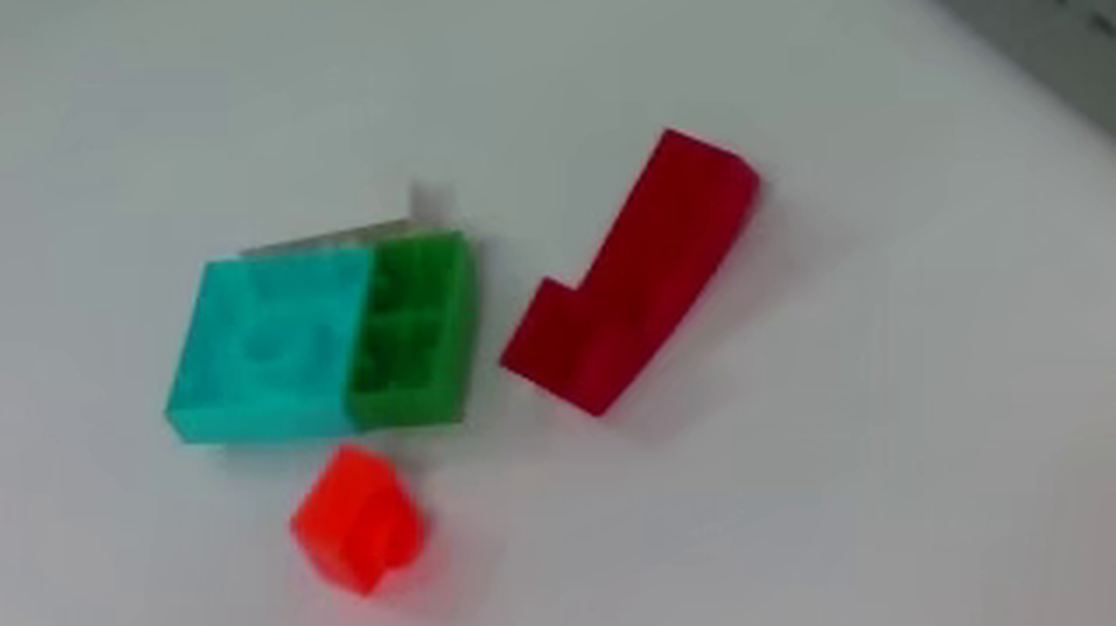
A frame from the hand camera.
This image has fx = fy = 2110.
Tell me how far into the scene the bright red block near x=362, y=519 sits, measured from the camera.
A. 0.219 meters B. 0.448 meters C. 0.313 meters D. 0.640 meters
C. 0.313 meters

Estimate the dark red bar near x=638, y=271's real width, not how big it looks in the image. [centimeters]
1.7 centimeters

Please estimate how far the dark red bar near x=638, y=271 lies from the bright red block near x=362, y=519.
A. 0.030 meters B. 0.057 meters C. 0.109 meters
B. 0.057 meters

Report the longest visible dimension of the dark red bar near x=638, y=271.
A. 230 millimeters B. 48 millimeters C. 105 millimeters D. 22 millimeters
B. 48 millimeters

